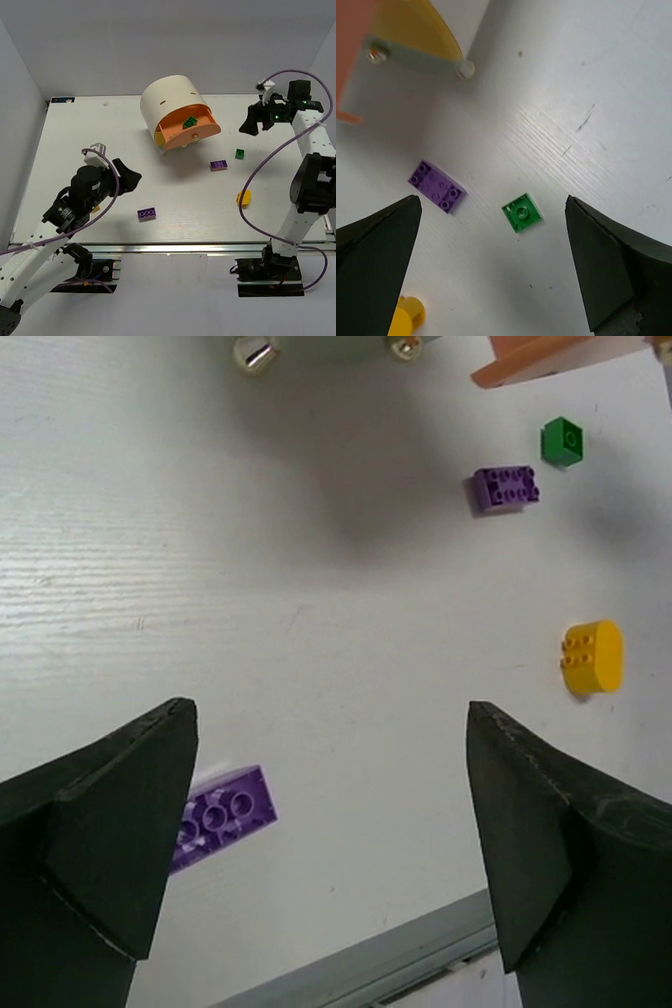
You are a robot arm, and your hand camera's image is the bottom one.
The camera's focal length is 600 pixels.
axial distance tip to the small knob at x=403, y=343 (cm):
30.1
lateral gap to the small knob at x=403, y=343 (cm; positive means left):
-3.7
